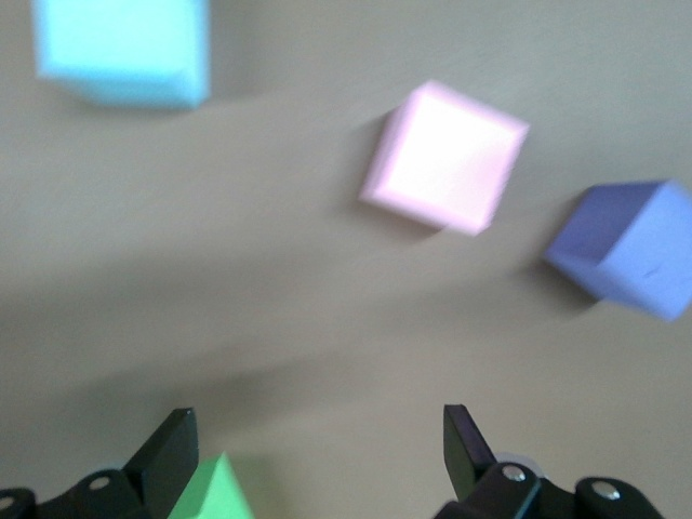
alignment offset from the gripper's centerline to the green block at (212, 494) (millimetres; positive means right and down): (-72, 93)
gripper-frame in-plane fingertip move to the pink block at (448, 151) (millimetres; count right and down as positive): (64, -110)
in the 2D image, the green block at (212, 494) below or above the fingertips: below
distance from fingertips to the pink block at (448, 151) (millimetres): 144
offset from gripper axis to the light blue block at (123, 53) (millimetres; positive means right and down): (-95, -153)
